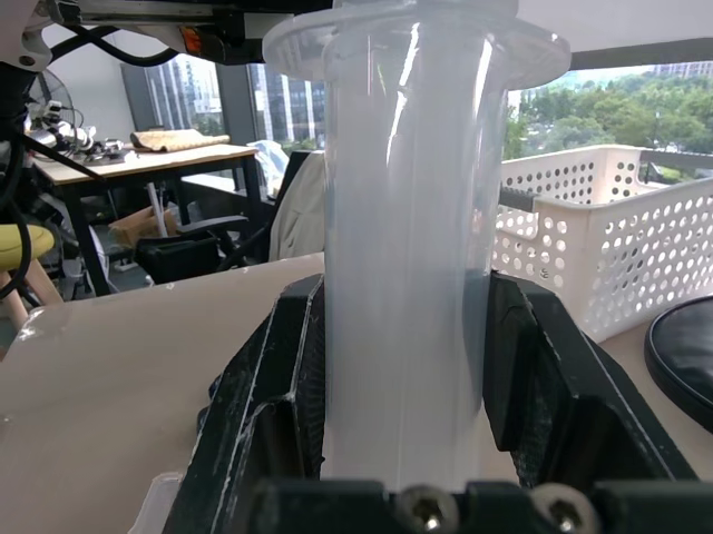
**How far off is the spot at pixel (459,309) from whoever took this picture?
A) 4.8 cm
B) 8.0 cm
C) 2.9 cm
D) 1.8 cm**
B

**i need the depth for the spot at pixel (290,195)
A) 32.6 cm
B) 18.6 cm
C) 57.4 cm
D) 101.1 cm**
D

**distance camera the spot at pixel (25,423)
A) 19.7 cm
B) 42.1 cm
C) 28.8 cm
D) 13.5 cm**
C

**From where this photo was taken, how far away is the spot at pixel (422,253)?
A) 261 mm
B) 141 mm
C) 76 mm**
C

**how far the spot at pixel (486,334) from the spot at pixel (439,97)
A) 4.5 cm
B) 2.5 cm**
A

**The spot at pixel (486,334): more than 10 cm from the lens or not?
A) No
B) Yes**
A

